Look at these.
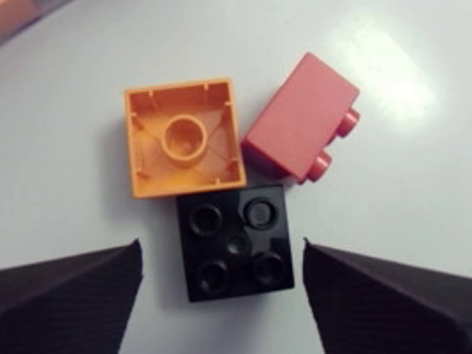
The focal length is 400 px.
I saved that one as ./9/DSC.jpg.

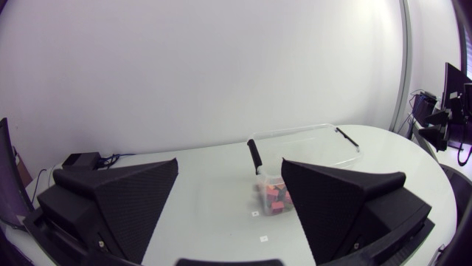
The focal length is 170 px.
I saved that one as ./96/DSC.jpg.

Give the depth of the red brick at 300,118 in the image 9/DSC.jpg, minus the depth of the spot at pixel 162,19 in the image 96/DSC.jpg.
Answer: -38.7cm.
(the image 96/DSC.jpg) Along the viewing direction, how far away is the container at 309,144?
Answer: 47.6cm.
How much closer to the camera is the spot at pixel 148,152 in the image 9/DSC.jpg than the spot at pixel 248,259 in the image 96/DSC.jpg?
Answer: 16.9cm.
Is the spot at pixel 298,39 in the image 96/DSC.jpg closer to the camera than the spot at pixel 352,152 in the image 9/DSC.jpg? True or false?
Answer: False.
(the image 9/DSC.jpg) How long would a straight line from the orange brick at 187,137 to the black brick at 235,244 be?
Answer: 3.4cm.
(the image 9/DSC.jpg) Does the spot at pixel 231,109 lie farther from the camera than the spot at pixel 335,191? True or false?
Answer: False.
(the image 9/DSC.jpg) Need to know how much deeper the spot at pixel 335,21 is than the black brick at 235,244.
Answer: 2.8cm.
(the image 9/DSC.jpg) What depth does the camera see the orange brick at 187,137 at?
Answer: 11.6cm.
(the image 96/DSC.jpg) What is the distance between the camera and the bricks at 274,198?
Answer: 34.3cm.
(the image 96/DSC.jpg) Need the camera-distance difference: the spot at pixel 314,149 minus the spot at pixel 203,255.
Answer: 18.6cm.
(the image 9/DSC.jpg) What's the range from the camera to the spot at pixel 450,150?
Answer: 14.2cm.
